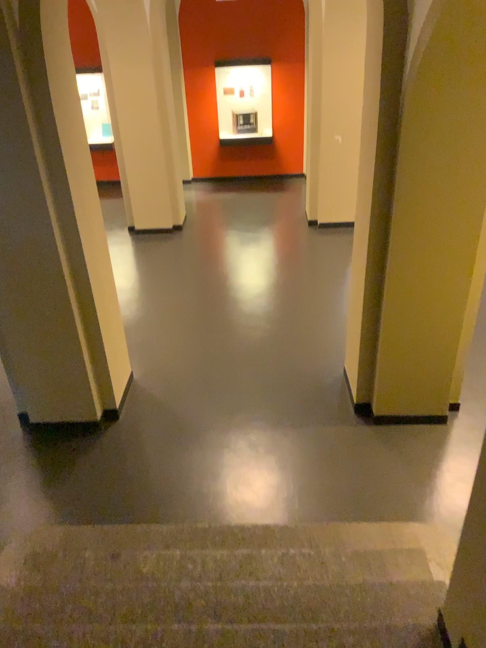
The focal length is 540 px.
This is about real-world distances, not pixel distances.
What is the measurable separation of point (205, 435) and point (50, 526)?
1259 millimetres

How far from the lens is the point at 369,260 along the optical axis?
3.68m

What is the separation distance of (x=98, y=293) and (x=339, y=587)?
8.34 ft

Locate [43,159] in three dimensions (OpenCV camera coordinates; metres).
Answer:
(-1.21, -0.96, 3.28)

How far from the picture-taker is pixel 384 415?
411cm

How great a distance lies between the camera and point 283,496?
363 cm

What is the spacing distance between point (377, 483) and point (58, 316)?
8.12 ft

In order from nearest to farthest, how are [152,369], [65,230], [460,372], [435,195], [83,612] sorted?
1. [83,612]
2. [435,195]
3. [65,230]
4. [460,372]
5. [152,369]

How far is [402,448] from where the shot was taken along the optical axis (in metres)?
3.97

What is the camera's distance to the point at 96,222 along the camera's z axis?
12.9ft

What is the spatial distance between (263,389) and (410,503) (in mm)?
1579

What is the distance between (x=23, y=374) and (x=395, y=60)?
3.26 meters

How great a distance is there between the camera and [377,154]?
10.9 ft

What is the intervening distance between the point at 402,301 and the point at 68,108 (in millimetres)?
2452

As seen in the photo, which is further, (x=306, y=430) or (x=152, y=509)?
(x=306, y=430)

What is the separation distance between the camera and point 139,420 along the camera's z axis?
4.40 meters

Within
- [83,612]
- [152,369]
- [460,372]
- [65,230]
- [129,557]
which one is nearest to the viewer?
[83,612]

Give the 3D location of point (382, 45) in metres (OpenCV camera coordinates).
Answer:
(0.78, -1.52, 3.02)

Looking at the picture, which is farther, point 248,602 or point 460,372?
point 460,372

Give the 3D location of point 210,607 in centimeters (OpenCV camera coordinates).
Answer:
(-15, 135, 250)

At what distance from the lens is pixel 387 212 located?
3521 mm

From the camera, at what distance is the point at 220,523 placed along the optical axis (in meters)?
3.41
